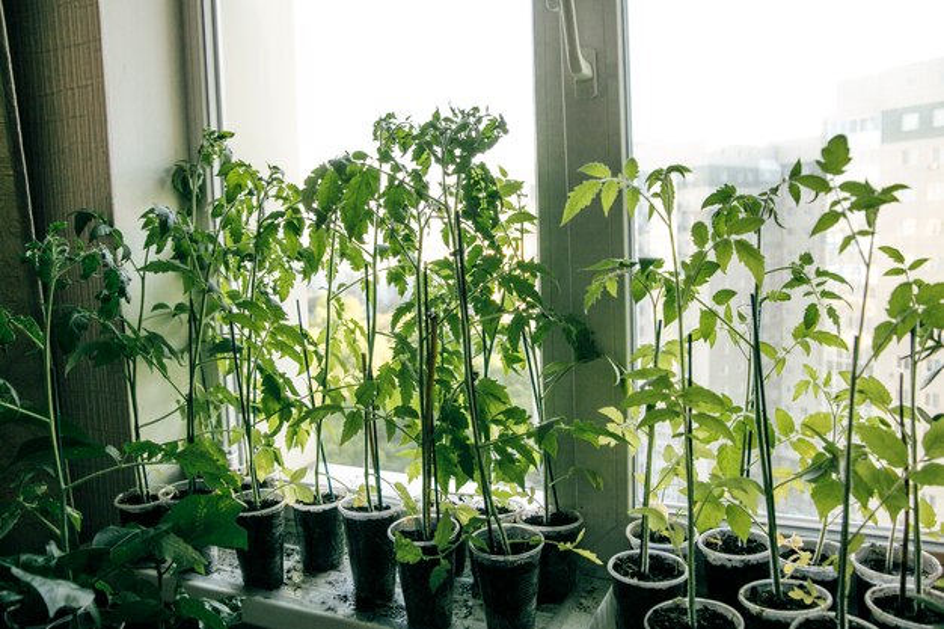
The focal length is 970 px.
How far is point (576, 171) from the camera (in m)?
1.009
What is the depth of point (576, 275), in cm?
102.5
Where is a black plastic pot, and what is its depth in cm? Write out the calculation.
Location: (370, 551)
Edges: (353, 498), (376, 605)
Span in the image = √((376 − 353)² + (605 − 498)²) = 109 px
Physical span ≈ 11.4 cm
Distance from the camera = focal length × physical span ÷ span in the image = 970 × 11.4 ÷ 109 = 101.4 cm
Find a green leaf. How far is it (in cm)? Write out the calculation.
Location: (207, 521)
Edges: (168, 513), (245, 530)
Span in the image = √((245 − 168)² + (530 − 513)²) = 79 px
Physical span ≈ 6.7 cm
Distance from the camera = focal length × physical span ÷ span in the image = 970 × 6.7 ÷ 79 = 82.3 cm
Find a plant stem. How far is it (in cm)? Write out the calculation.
Location: (472, 394)
Edges: (454, 210), (493, 551)
Span in the image = √((493 − 454)² + (551 − 210)²) = 343 px
Physical span ≈ 31.7 cm
Distance from the camera = focal length × physical span ÷ span in the image = 970 × 31.7 ÷ 343 = 89.6 cm
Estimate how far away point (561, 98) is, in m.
1.012
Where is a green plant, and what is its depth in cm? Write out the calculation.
Location: (674, 308)
Edges: (629, 163), (692, 625)
Span in the image = √((692 − 629)² + (625 − 163)²) = 466 px
Physical span ≈ 39.5 cm
Distance from the camera = focal length × physical span ÷ span in the image = 970 × 39.5 ÷ 466 = 82.2 cm
